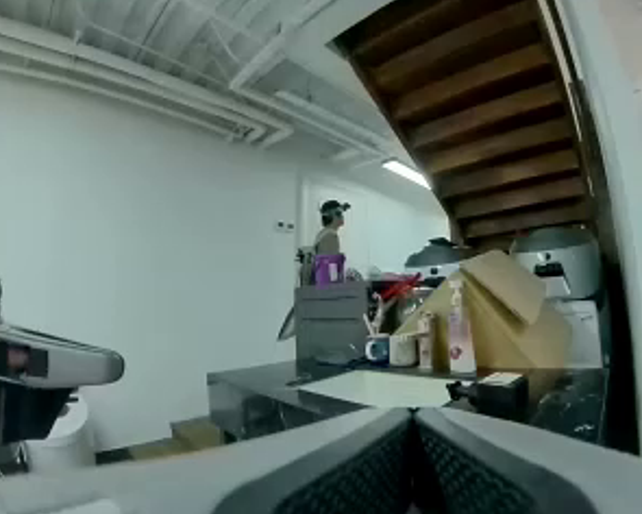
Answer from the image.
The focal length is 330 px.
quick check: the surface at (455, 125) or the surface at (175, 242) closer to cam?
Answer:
Of the surface at (175, 242) and the surface at (455, 125), the one nearer the lens is the surface at (455, 125).
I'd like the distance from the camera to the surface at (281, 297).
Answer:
The distance between the lens and the surface at (281, 297) is 3.1 metres.
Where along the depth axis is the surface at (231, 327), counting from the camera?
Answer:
The camera sees the surface at (231, 327) at a depth of 2.8 metres.
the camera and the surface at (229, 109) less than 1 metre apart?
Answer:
No
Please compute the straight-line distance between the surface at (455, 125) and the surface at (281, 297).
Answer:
A string stretched from the surface at (455, 125) to the surface at (281, 297) would measure 2.1 metres.
